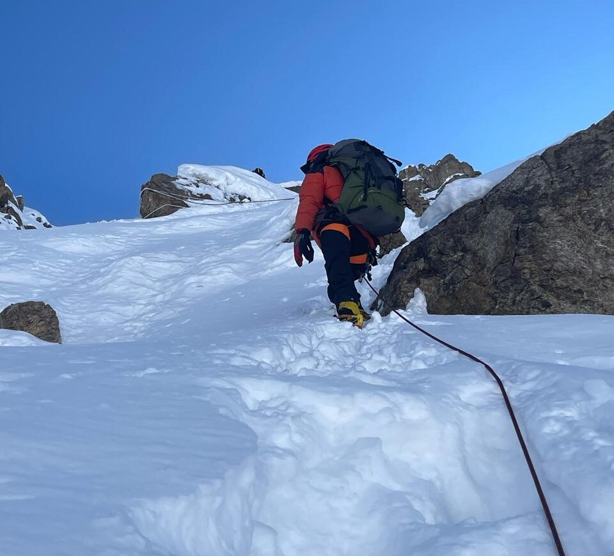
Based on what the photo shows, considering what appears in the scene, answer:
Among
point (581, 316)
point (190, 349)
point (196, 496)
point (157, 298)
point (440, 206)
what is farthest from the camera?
point (157, 298)

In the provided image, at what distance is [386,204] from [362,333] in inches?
50.1

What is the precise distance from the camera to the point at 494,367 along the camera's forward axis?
2553mm

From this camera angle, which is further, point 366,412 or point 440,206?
point 440,206

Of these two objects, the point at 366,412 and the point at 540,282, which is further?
the point at 540,282

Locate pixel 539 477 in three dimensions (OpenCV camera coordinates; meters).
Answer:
(0.79, 0.68, 1.61)

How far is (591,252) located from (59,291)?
26.8 feet

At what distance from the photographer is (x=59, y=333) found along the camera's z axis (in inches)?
263

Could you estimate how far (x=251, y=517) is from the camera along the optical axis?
143cm

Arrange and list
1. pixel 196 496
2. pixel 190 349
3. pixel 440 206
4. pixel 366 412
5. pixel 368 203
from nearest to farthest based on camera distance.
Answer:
pixel 196 496 → pixel 366 412 → pixel 190 349 → pixel 368 203 → pixel 440 206

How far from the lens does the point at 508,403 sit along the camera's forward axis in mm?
2066

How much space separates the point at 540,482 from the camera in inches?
62.3

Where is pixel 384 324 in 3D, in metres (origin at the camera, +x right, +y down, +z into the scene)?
(0.65, 0.40, 4.02)

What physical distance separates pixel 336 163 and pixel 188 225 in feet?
34.9

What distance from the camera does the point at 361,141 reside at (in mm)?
4598

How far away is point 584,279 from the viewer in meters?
4.09

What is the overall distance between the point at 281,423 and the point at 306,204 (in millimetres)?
2837

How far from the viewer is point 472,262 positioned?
478 centimetres

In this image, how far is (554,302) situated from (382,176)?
6.18 feet

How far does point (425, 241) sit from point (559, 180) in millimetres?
1436

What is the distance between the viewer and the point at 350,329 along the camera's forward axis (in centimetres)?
389

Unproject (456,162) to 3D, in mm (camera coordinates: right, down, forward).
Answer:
(5253, -4043, 16594)

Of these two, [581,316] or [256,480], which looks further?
[581,316]
